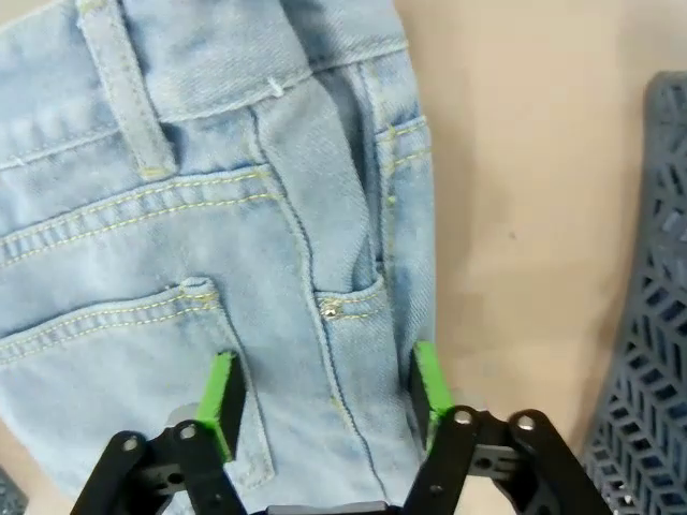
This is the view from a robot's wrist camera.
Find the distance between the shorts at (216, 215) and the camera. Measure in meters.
0.111
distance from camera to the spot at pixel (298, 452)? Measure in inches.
6.2
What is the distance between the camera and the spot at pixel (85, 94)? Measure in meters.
0.083
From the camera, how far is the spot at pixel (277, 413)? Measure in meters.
0.148
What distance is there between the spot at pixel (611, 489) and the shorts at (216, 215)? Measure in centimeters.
24.3
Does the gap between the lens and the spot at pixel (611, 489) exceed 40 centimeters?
No.
